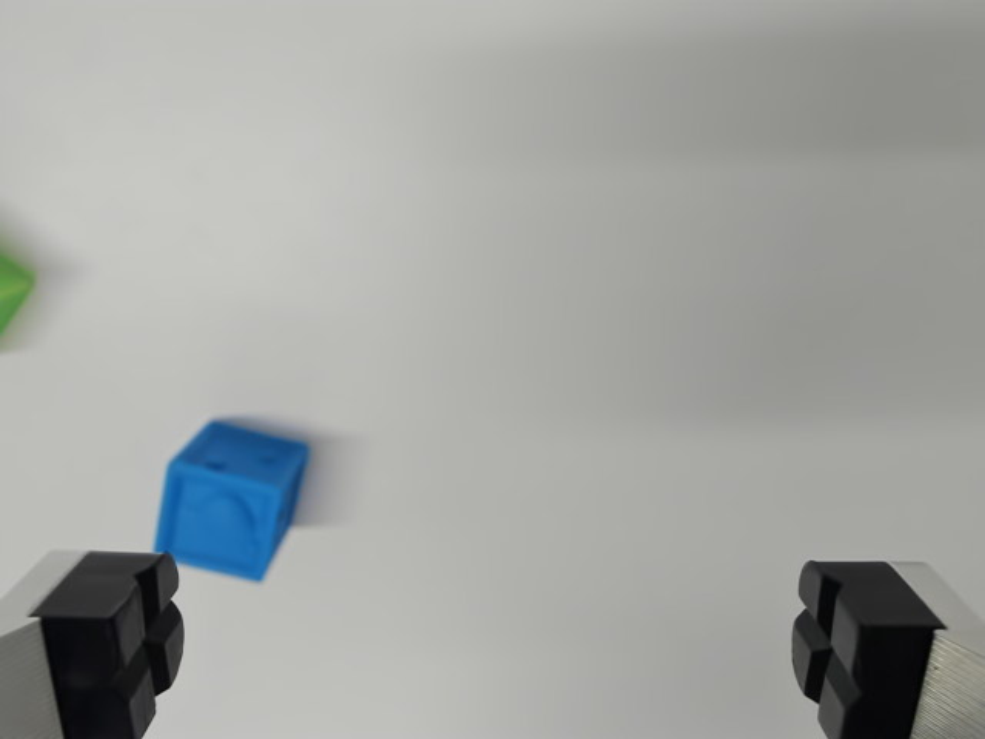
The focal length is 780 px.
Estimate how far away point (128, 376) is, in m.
0.408
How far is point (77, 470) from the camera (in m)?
0.425
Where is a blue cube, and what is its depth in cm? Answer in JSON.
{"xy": [234, 481], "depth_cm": 37.2}
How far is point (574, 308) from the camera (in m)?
0.397
